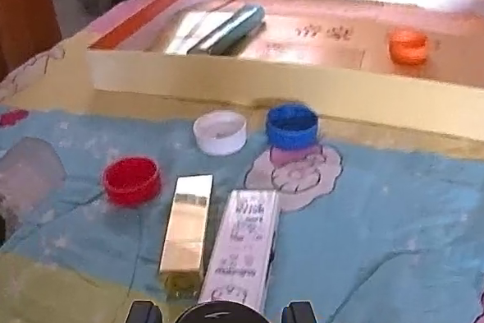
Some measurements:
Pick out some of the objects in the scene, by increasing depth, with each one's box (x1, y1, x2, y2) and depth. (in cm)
1. gold box: [158, 175, 213, 297]; 20.1 cm
2. red bottle cap: [103, 156, 161, 206]; 26.9 cm
3. white bottle cap: [193, 111, 247, 156]; 29.3 cm
4. blue bottle cap: [265, 103, 318, 150]; 29.6 cm

